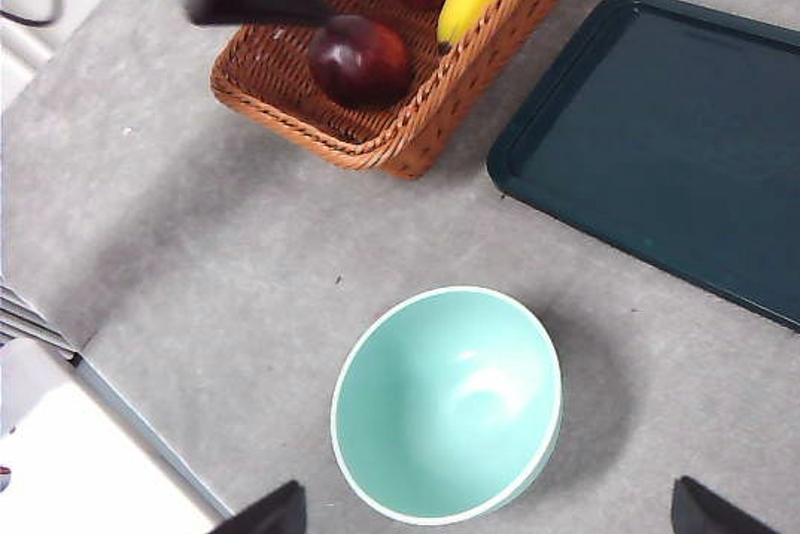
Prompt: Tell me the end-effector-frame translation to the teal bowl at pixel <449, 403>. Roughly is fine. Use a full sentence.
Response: In the gripper's frame, the offset from the fingertips to the teal bowl at pixel <449, 403> is 2 centimetres left, 10 centimetres down and 24 centimetres forward.

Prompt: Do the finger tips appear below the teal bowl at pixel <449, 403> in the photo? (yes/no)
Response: Yes.

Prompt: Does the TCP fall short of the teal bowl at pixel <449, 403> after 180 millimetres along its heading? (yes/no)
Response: yes

